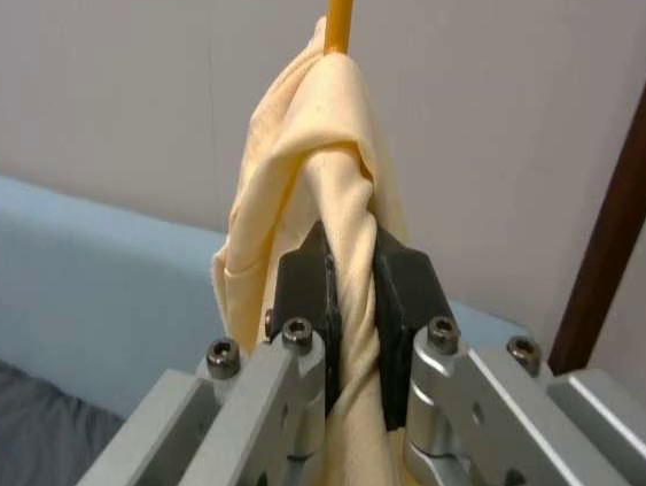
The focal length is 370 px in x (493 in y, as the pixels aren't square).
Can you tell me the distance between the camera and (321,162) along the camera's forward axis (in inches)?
5.25

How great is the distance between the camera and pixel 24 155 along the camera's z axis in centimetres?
87.9

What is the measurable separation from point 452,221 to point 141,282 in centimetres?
63.3

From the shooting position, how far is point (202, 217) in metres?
0.795

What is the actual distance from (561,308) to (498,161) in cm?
23.7

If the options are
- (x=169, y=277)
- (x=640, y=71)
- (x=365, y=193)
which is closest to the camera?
(x=365, y=193)

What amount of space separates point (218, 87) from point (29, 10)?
1.397 ft

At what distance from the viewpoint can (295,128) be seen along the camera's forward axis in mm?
138

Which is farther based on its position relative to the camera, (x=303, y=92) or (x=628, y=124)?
(x=628, y=124)

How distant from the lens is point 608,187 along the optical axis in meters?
0.590

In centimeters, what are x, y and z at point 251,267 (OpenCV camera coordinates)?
(-3.0, 0.8, 16.0)

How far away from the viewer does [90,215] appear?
0.822m

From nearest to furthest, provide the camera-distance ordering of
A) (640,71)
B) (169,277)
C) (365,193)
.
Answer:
(365,193) < (640,71) < (169,277)

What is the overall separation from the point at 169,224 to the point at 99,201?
0.670 ft

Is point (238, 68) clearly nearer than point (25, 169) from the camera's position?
Yes

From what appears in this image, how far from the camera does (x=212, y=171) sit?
0.754m

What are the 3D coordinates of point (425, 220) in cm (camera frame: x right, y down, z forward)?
(18.7, -3.2, 69.6)

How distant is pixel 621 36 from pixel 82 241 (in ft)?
3.281

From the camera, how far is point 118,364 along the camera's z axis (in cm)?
88.2

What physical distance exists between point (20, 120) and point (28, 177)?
0.110m

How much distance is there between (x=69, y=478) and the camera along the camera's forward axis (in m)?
0.755

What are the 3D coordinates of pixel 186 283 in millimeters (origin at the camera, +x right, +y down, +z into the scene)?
(-277, 60, 750)
